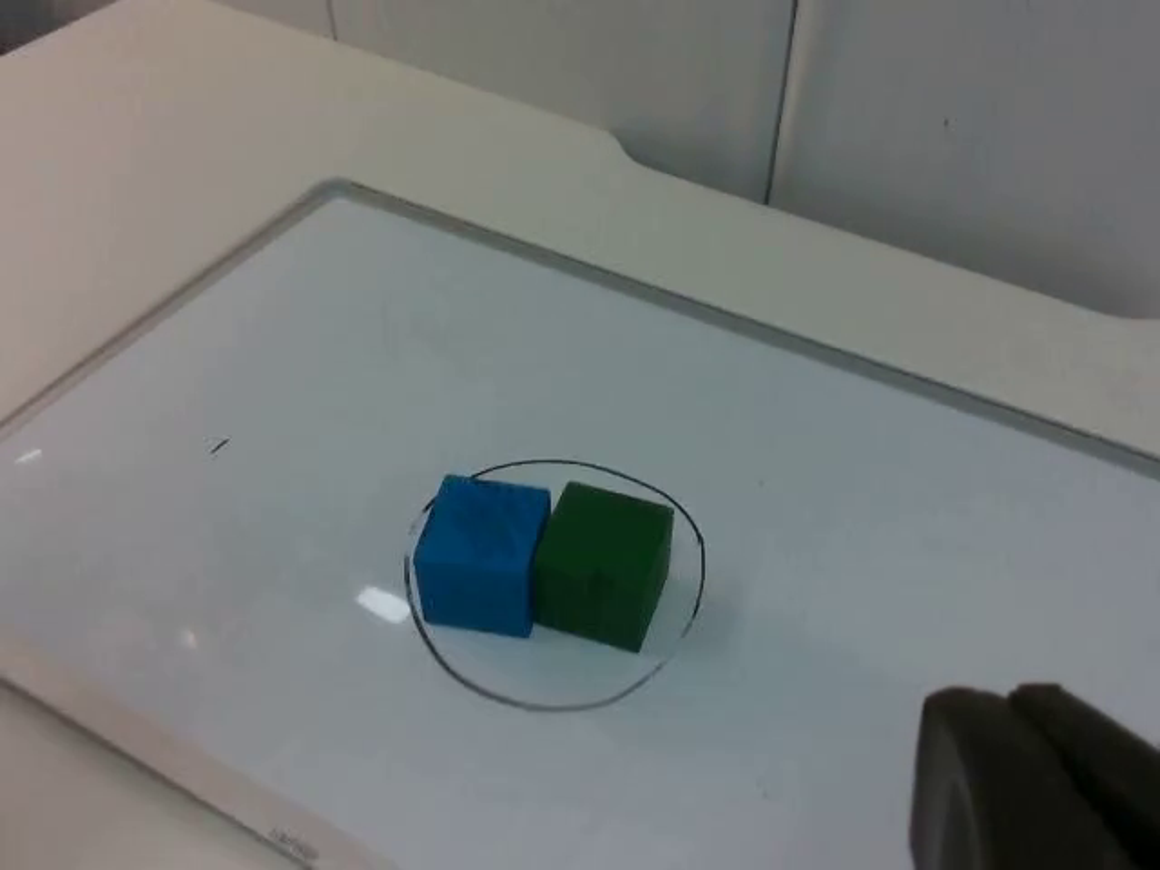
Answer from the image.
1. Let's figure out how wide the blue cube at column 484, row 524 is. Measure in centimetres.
4.9 cm wide.
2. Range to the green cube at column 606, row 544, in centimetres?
I'd say 45.7 cm.
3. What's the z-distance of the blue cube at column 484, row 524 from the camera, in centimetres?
Around 46.5 cm.
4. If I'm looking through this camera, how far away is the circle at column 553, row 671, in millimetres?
Around 475 mm.
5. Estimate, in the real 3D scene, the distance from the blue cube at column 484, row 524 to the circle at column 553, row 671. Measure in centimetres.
Approximately 7.1 cm.
